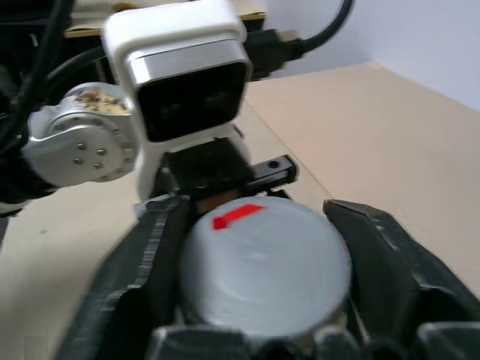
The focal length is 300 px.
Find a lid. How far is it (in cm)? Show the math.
Position in the image: (263, 262)
Endpoints: (183, 247), (348, 292)
Size in the image = √((348 - 183)² + (292 - 247)²) = 171 px
True size ≈ 4.5 cm
Depth = focal length × true size / size in the image = 300 × 4.5 / 171 = 7.9 cm
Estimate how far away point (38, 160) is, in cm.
18.0
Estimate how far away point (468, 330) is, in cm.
5.6
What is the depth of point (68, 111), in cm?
17.2
